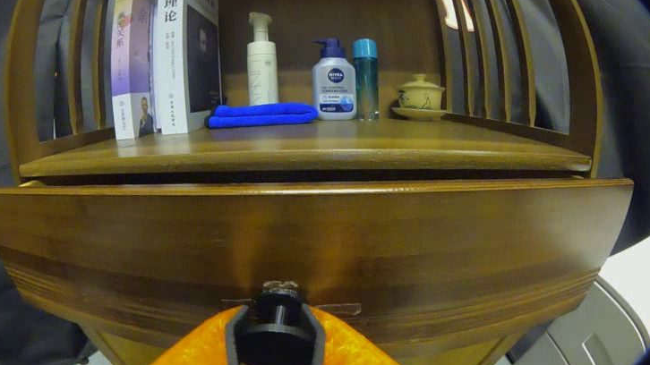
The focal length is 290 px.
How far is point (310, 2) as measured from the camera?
448 mm

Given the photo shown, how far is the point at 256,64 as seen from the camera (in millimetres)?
382

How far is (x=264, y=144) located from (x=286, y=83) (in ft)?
1.084

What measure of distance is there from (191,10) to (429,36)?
41.9cm

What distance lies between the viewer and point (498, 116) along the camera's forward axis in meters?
0.342

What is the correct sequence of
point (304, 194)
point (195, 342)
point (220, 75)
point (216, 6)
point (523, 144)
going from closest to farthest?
point (195, 342) → point (304, 194) → point (523, 144) → point (216, 6) → point (220, 75)

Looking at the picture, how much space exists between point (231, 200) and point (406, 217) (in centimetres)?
8.2

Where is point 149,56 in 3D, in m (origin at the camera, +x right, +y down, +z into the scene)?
(-0.219, -0.194, 0.299)

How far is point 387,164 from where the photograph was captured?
17.8 cm

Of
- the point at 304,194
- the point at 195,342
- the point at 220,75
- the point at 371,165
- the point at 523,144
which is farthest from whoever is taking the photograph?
the point at 220,75

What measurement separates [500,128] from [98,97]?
1.749 ft

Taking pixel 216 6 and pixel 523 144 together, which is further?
pixel 216 6

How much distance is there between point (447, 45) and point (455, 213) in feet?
1.548

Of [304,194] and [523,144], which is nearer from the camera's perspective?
[304,194]

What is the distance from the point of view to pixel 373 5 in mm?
454

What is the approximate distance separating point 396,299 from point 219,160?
142 mm

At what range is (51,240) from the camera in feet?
0.427

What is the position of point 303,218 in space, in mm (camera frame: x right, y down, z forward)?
(-9, 19, 133)

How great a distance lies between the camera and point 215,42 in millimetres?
395

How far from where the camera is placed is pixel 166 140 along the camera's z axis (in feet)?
0.815

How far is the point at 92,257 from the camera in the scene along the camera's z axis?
0.442ft

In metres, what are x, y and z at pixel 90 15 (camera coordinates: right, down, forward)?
(-0.305, -0.277, 0.237)

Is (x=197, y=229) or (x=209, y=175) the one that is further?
(x=209, y=175)
